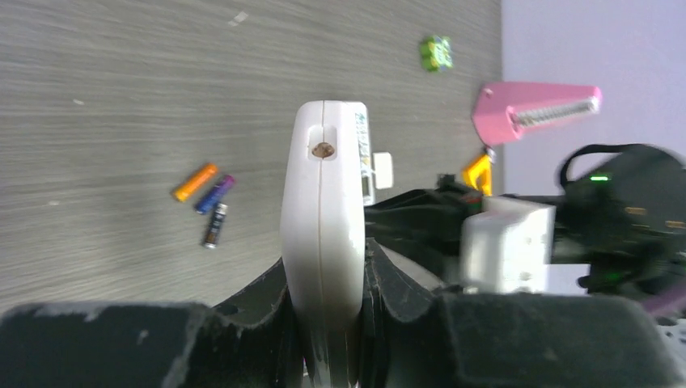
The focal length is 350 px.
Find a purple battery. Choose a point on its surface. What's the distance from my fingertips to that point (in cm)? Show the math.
Where the fingertips would meet: pixel (335, 238), depth ≈ 14.9 cm
Purple battery: pixel (215, 194), depth ≈ 31.2 cm
Ahead = object depth − fingertip depth = 31.2 − 14.9 = 16.3 cm
Right of the fingertips ≈ -11.1 cm
Down from the fingertips ≈ -1.9 cm
Distance = √(ahead² + right² + down²) = √(16.3² + (-11.1)² + (-1.9)²) = 19.8 cm
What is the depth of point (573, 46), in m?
0.737
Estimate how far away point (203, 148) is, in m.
0.312
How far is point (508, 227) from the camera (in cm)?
17.9
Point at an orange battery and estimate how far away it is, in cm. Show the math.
Location: (205, 173)
Edges: (176, 198), (215, 165)
Apparent size = √((215 − 176)² + (198 − 165)²) = 51 px
Real size ≈ 4.4 cm
Depth = focal length × real size ÷ apparent size = 350 × 4.4 ÷ 51 = 30.2 cm
